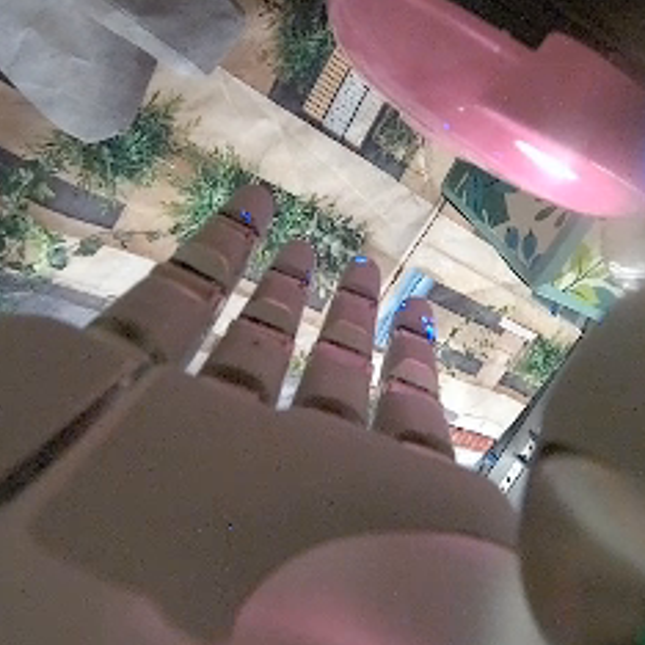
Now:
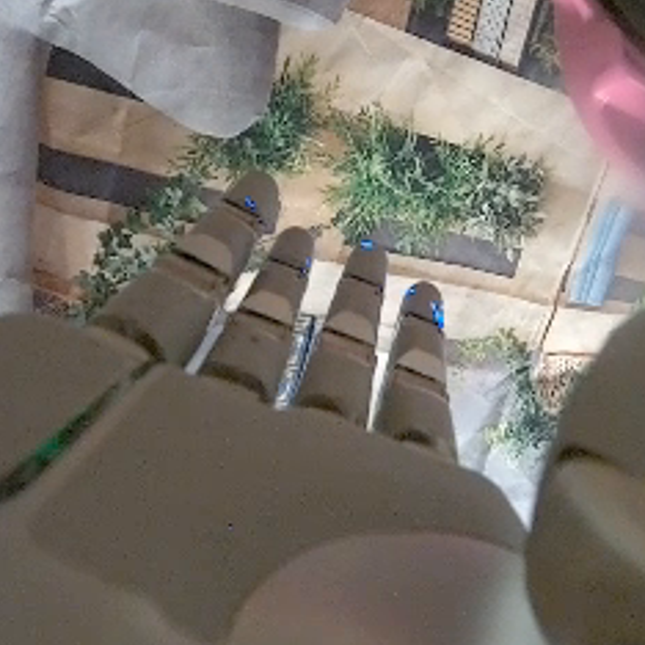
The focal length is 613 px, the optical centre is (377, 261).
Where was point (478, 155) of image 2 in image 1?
[310, 208]
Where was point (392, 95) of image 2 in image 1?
[245, 144]
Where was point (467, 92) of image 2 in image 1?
[311, 157]
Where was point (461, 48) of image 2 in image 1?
[313, 121]
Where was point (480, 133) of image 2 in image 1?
[316, 191]
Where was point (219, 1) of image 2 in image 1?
[106, 26]
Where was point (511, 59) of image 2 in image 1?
[354, 140]
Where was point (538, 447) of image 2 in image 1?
hidden
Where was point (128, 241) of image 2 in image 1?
out of view
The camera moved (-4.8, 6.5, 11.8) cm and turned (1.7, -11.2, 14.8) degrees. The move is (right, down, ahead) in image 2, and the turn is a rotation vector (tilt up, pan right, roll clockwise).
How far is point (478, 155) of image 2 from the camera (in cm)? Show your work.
Match in image 1: (310, 208)
Lens distortion: small, but non-square pixels can throw off triangulation
Depth ≈ 61.8 cm
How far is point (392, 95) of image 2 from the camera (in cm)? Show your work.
Match in image 1: (245, 144)
Lens distortion: small, but non-square pixels can throw off triangulation
Depth ≈ 55.2 cm
